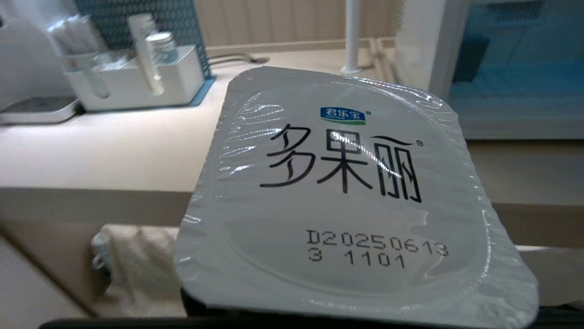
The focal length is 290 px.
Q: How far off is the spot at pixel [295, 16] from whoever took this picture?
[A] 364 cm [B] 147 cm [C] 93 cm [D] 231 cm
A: [C] 93 cm
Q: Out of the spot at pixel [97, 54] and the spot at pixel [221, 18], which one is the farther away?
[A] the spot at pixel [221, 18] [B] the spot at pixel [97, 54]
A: [A] the spot at pixel [221, 18]
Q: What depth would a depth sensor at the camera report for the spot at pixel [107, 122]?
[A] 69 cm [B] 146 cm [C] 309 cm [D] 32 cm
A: [A] 69 cm
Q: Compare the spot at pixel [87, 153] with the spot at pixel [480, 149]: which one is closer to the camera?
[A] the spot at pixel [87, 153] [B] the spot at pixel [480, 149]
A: [B] the spot at pixel [480, 149]
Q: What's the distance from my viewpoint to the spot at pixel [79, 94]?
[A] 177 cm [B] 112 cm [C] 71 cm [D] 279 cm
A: [C] 71 cm
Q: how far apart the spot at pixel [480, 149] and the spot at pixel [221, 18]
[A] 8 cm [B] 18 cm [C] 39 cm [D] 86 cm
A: [D] 86 cm
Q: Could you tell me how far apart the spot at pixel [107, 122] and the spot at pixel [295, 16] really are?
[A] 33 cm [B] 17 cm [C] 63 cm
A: [C] 63 cm
